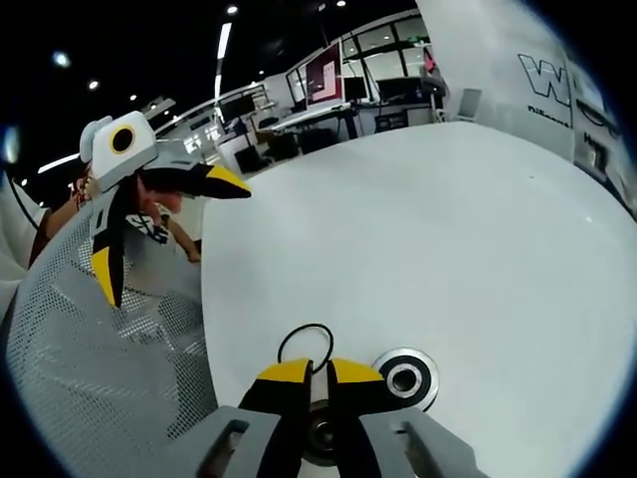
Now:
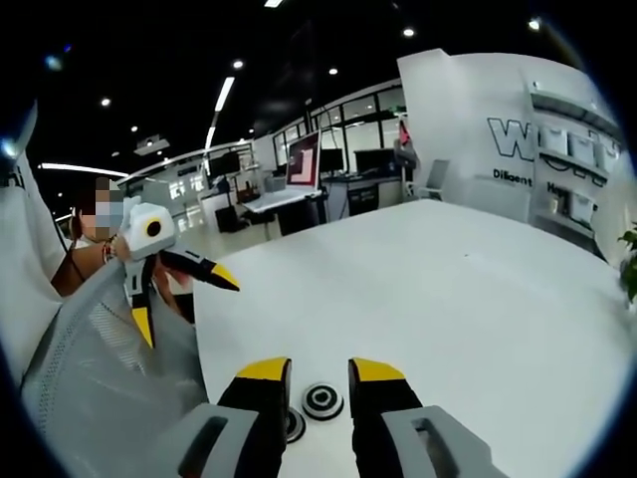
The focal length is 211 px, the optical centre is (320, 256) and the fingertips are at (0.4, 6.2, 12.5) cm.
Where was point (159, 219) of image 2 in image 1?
[130, 126]
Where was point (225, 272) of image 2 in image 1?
[227, 175]
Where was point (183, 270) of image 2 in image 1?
[172, 188]
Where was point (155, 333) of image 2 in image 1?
[127, 280]
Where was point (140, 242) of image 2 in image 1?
[107, 163]
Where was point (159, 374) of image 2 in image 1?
[148, 344]
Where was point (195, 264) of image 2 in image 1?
[184, 173]
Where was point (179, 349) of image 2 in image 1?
[177, 299]
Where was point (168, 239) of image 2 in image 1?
[146, 152]
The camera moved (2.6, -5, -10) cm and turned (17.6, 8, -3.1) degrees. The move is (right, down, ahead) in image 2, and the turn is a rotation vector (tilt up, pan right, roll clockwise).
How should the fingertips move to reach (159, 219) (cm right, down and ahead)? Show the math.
Same point in image 1: (130, 126)
Lens distortion: too large to triangulate
Depth ≈ 21.5 cm
Right of the camera ≈ -21.1 cm
Down from the camera ≈ -4.8 cm
From the fingertips = (right, down, depth) - fingertips = (-21.1, -4.8, 21.5) - (0.4, 6.2, 12.5) = (-21.5, -11.0, 9.0) cm
If I closed now, would that point be between the fingertips? no
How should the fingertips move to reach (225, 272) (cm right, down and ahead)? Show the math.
Same point in image 1: (227, 175)
Lens distortion: too large to triangulate
Depth ≈ 27.4 cm
Right of the camera ≈ -13.3 cm
Down from the camera ≈ 2.2 cm
From the fingertips = (right, down, depth) - fingertips = (-13.3, 2.2, 27.4) - (0.4, 6.2, 12.5) = (-13.7, -4.0, 14.9) cm
If I closed now, would that point be between the fingertips? no
